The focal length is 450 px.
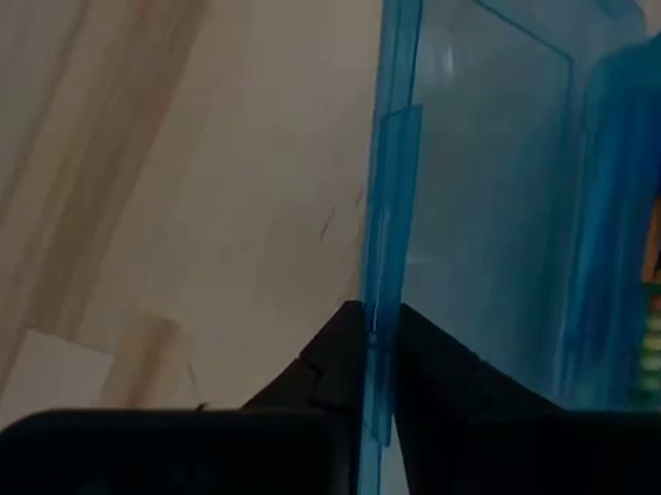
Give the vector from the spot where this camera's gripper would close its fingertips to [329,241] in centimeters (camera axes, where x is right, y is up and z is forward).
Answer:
(-1.3, 2.3, 10.9)

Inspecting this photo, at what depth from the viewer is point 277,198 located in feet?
0.702

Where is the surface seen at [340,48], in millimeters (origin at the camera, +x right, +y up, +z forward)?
(5, 95, 213)

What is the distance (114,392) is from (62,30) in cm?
16.6

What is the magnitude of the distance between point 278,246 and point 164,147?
70mm

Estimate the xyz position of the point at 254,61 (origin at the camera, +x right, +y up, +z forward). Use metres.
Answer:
(-0.036, 0.087, 0.209)

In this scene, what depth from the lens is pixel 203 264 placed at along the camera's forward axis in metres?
0.212

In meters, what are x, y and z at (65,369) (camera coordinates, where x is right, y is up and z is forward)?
(-0.124, -0.057, 0.208)

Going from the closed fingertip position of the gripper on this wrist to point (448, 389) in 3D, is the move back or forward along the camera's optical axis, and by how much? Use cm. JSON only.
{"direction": "back", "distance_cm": 4.4}

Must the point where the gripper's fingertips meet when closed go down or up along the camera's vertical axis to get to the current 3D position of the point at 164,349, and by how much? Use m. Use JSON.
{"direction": "down", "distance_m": 0.029}

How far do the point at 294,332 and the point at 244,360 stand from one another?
0.091 feet

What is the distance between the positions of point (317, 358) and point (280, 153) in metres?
0.154

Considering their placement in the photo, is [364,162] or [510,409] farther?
[364,162]

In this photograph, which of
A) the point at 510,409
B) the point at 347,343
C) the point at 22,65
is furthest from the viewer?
the point at 22,65

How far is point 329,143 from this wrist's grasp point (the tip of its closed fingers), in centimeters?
12.8

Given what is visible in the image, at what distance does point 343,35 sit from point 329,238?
98mm

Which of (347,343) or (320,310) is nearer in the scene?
(347,343)

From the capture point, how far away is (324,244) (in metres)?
0.218

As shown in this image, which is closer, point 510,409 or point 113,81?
point 510,409

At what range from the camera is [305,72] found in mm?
212

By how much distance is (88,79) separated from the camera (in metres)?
0.202

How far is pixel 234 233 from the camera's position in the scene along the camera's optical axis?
21.3 centimetres

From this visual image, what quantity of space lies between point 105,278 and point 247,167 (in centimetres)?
8.4

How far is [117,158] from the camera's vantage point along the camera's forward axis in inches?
8.07

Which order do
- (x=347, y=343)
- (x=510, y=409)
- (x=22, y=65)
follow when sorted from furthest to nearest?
(x=22, y=65) → (x=347, y=343) → (x=510, y=409)

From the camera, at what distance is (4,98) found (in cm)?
19.8

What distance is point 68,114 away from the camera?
201 mm
